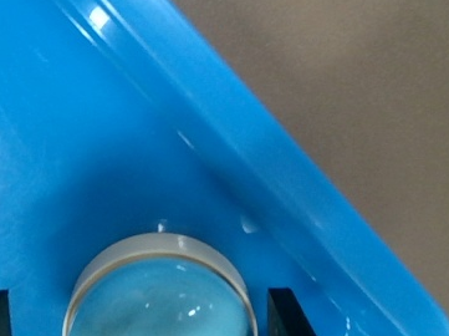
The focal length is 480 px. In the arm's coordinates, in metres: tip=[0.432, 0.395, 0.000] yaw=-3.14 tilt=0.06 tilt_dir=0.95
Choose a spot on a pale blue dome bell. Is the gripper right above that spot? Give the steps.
Pale blue dome bell: at (157, 324)
Where the gripper would land: (137, 301)
Error right in the picture ≈ 0.008 m
Error up in the picture ≈ 0.009 m (measured in the arm's xy plane; from this camera angle, the point appears below the landing spot)
Picture right, in the arm's axes = (cos(yaw), sin(yaw)) = (cos(-3.14), sin(-3.14)) = (-1.000, -0.002)
Picture up, in the arm's axes = (-sin(yaw), cos(yaw)) = (0.002, -1.000)
Move = error right × picture right + error up × picture up = 0.008 × (-1.000, -0.002) + 0.009 × (0.002, -1.000) = (-0.008, -0.009) m
New position = tip + move = (0.432, 0.395) + (-0.008, -0.009) = (0.424, 0.386) m
Length of the move = √((-0.008)² + (-0.009)²) = 0.012 m
Lined up (within 0.02 m)? 0.012 < 0.02, so yes
